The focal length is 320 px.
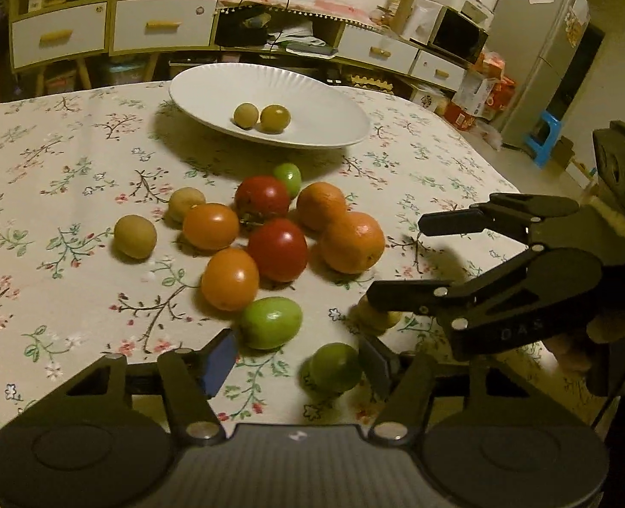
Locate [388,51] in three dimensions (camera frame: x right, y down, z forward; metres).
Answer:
(0.377, -0.977, 1.281)

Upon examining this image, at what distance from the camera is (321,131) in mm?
328

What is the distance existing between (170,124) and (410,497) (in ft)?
1.10

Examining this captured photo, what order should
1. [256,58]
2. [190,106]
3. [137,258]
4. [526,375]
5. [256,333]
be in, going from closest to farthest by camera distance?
[256,333]
[137,258]
[526,375]
[190,106]
[256,58]

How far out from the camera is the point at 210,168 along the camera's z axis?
0.25m

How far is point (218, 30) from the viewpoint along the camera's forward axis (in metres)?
0.92

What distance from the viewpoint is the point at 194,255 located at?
0.636 ft

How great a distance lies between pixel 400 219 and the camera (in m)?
0.28

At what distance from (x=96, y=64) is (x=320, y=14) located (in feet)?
2.93

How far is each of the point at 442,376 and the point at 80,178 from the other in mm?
272

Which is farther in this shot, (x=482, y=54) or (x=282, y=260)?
(x=482, y=54)

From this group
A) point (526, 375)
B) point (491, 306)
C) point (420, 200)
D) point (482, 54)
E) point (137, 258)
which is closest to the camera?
point (491, 306)

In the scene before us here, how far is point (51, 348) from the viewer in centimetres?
12.2

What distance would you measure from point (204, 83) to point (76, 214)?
8.13 inches

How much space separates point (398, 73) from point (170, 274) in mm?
1647

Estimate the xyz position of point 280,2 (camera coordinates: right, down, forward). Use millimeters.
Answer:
(-106, -958, 927)

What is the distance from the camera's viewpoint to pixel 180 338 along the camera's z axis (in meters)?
0.16

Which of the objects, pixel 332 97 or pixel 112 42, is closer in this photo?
pixel 332 97

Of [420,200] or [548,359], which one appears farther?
[420,200]

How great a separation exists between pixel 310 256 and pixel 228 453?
0.580 ft

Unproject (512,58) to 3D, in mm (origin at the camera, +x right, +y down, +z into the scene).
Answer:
(1352, -1312, 1522)

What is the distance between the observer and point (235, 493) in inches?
1.57

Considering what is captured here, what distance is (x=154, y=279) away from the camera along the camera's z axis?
0.17 metres
